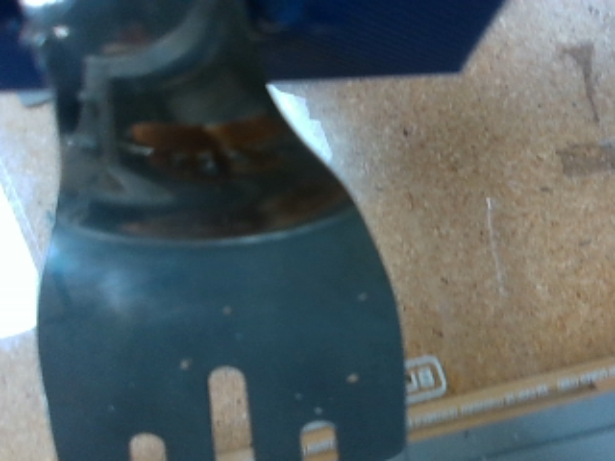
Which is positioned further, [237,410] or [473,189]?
[237,410]

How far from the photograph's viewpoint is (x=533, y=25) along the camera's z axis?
210 mm

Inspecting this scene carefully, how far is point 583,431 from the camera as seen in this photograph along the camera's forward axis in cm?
16.1

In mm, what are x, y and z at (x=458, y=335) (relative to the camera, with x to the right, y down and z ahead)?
(55, 42, 230)

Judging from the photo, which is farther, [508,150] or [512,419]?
[508,150]

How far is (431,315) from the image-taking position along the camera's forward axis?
0.755ft

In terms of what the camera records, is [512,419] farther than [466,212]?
No

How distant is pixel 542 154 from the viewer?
0.709 ft

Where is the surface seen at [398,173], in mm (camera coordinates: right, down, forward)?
(31, -21, 225)

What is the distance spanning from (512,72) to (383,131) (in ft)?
0.17

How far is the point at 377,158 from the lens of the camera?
225 mm

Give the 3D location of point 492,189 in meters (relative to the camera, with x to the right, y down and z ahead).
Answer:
(0.066, -0.014, 0.220)

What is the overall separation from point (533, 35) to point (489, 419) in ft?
0.44

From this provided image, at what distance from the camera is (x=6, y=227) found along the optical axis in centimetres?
25.4

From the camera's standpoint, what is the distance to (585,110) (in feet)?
0.69

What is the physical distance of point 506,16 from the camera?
8.32 inches

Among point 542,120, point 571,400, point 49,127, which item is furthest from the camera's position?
point 49,127

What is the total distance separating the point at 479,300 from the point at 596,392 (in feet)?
0.23

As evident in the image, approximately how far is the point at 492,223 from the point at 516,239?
0.034 feet

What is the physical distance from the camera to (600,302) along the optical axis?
8.67 inches

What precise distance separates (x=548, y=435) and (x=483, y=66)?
127mm

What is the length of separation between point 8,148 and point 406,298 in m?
0.18

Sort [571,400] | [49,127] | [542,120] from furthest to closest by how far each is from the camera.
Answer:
[49,127]
[542,120]
[571,400]
